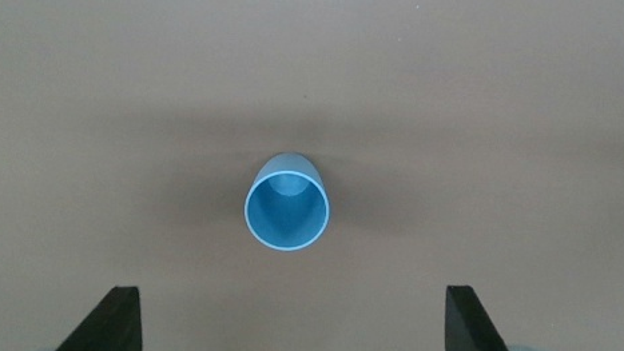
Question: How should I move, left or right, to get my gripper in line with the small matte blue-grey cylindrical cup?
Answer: left

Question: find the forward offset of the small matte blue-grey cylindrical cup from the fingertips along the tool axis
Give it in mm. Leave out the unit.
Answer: 403

